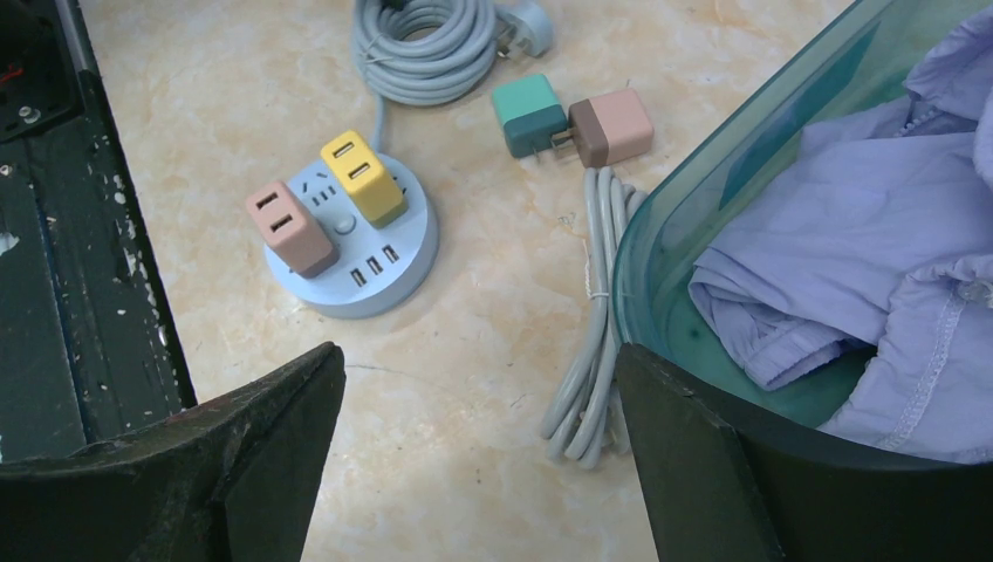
(1) With y pointing up, when moving the mouse from the socket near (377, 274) to the yellow plug, is the vertical offset positive or negative?
Solution: Positive
(2) If y increases upward from the bottom of the image, is the y of the socket minus the y of the yellow plug negative or positive?
Solution: Negative
